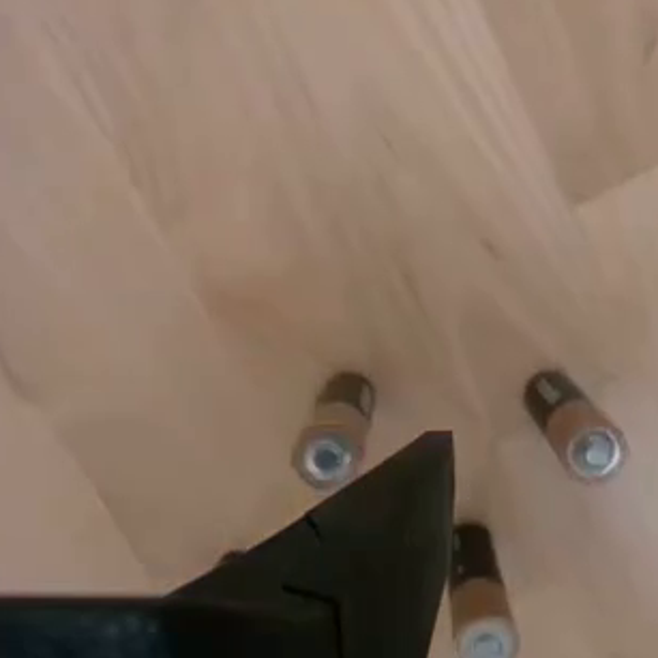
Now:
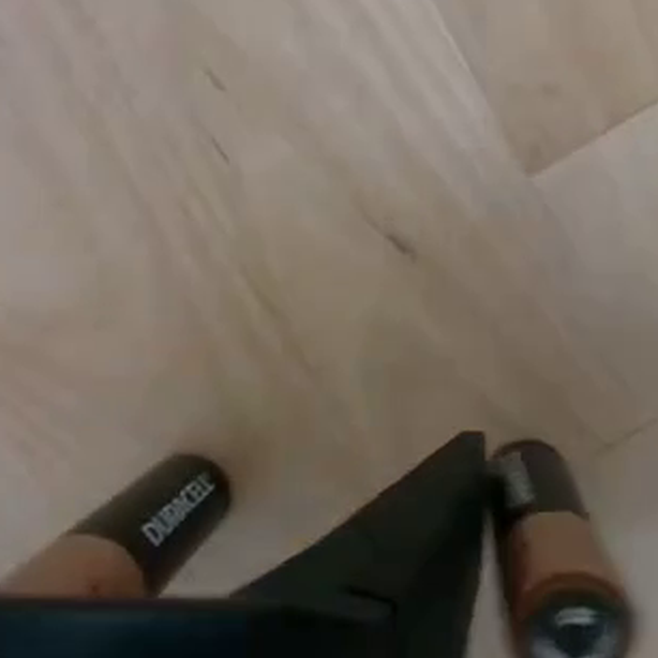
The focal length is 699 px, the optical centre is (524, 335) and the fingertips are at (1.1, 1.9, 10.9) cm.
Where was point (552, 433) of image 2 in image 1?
[574, 366]
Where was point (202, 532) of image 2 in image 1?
[367, 416]
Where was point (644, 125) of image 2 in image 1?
[643, 181]
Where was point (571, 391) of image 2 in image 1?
[587, 341]
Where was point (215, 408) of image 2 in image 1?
[367, 342]
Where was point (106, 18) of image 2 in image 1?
[321, 98]
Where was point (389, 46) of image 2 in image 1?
[494, 128]
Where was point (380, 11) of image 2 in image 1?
[491, 108]
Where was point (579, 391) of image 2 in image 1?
[592, 341]
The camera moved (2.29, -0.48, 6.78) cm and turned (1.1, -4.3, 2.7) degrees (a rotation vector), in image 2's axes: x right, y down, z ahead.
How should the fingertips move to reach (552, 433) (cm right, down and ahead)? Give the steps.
In image 1: (574, 366)
Lens distortion: small
With the camera's turn undone = (574, 366) rotated by (-1.1, 4.3, -2.7) degrees = (629, 376)
Parallax in x = 629 - 552 = 77 px
Pixels from centre = 629 - 524 = 105 px
Depth = (focal length * move right - pixels from centre * move ahead) / parallax = (699 * 2.29 - 105 * 6.78) / 77 = (1600.71 - 711.9) / 77 = 888.81 / 77 = 11.5 cm
Right of the camera = (x - centre x) * depth / focal length = (552 - 524) * 11.5 / 699 = 0.5 cm
Down from the camera = (y - centre y) * depth / focal length = (433 - 335) * 11.5 / 699 = 1.6 cm
From the fingertips = (right, down, depth) - fingertips = (0.5, 1.6, 11.5) - (1.1, 1.9, 10.9) = (-0.6, -0.3, 0.6) cm
Would closing now pinch that exact spot? maybe
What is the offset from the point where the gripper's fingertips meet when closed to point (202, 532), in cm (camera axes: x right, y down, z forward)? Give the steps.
In image 1: (367, 416)
Lens distortion: small
With the camera's turn undone = (367, 416) rotated by (-1.1, 4.3, -2.7) degrees = (425, 434)
Parallax in x = 425 - 202 = 223 px
Pixels from centre = 425 - 524 = -99 px
Depth = (focal length * move right - pixels from centre * move ahead) / parallax = (699 * 2.29 - (-99) * 6.78) / 223 = (1600.71 - (-671.22)) / 223 = 2271.93 / 223 = 10.2 cm
Right of the camera = (x - centre x) * depth / focal length = (202 - 524) * 10.2 / 699 = -4.7 cm
Down from the camera = (y - centre y) * depth / focal length = (532 - 335) * 10.2 / 699 = 2.9 cm
From the fingertips = (right, down, depth) - fingertips = (-4.7, 2.9, 10.2) - (1.1, 1.9, 10.9) = (-5.8, 1.0, -0.7) cm
Would closing now pinch that exact spot? no
